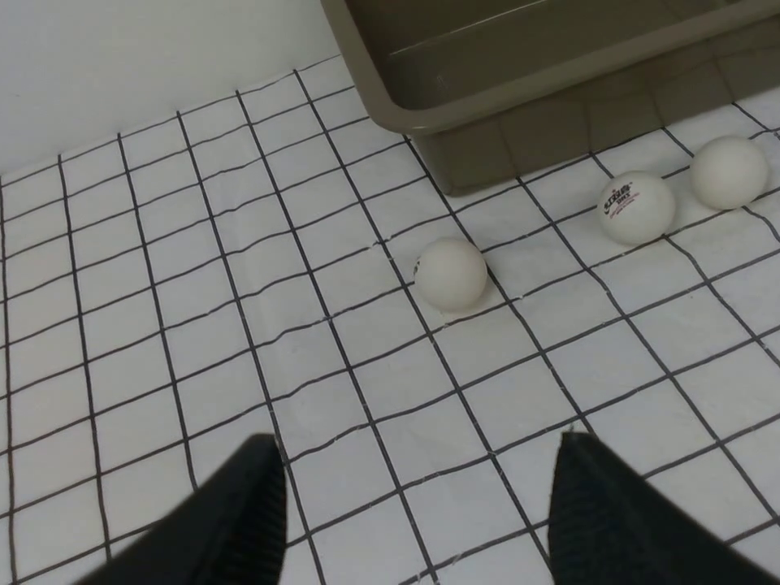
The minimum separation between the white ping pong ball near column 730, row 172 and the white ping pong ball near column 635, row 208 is 2.3 centimetres.
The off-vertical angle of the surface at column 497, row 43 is 90 deg.
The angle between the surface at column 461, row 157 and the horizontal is 75 deg.
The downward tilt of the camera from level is 52 deg.
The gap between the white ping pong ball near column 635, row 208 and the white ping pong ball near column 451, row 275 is 6.8 centimetres.
